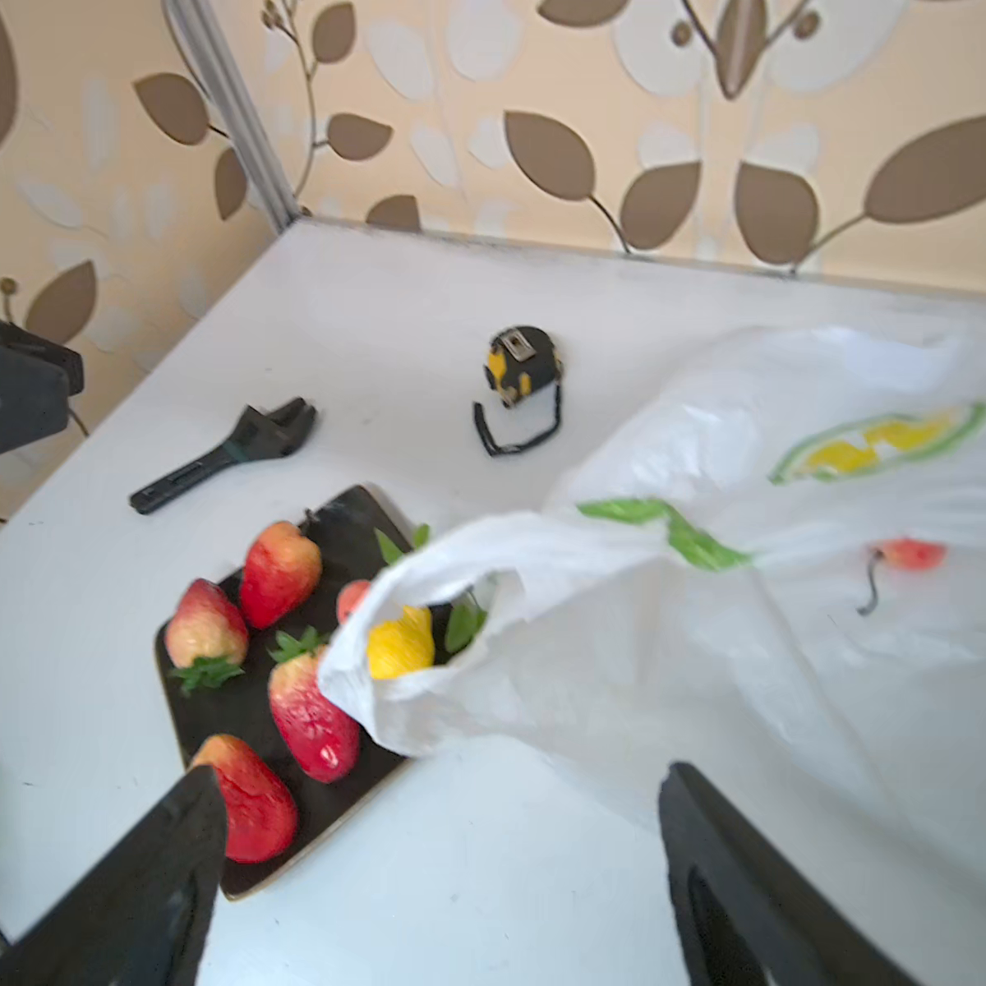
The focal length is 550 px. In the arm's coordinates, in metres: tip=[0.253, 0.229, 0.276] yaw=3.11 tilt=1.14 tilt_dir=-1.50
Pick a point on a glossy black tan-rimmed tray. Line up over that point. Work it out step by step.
Glossy black tan-rimmed tray: at (234, 710)
Where the gripper would land: (545, 893)
Gap right in the image ≈ -0.202 m
Gap up in the image ≈ 0.103 m
Image right, in the arm's axes = (cos(yaw), sin(yaw)) = (cos(3.11), sin(3.11)) = (-1.000, 0.032)
Image up, in the arm's axes = (-sin(yaw), cos(yaw)) = (-0.032, -1.000)
Move = gap right · image right + gap up · image up = -0.202 · (-1.000, 0.032) + 0.103 · (-0.032, -1.000) = (0.199, -0.109) m
New position = tip + move = (0.253, 0.229) + (0.199, -0.109) = (0.452, 0.120) m
Length of the move = √(0.199² + (-0.109)²) = 0.227 m
Lined up already (within 0.02 m)? 0.227 ≥ 0.02, so no
